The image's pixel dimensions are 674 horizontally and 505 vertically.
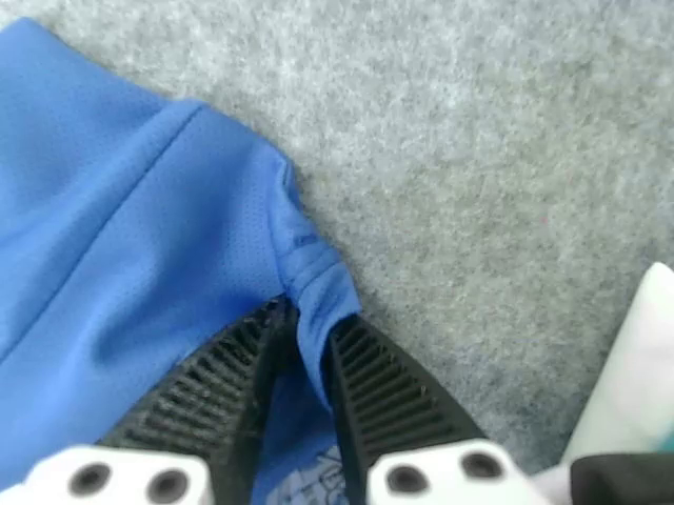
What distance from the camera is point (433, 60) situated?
12.1 cm

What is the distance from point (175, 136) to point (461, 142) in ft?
0.24

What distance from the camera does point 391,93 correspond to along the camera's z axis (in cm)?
12.3

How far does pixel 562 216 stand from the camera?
0.13 meters

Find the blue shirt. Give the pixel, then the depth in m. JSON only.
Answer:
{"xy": [117, 233], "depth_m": 0.124}

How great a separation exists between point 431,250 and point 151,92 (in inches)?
3.31

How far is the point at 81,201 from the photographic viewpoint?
4.77 inches

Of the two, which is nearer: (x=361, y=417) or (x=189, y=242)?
(x=361, y=417)

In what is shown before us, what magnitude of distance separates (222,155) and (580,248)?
0.327ft

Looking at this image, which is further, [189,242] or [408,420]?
[189,242]

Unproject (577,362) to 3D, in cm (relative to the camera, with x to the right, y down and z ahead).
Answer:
(6.6, 3.1, 13.5)

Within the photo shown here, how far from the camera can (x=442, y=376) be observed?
13.7 centimetres

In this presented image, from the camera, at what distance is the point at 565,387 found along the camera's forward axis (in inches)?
5.41

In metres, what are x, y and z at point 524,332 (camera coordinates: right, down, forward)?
(0.050, 0.023, 0.134)

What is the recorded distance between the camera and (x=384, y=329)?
5.29 inches

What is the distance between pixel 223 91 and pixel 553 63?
84 mm

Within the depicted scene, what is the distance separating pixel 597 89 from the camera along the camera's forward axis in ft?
0.40
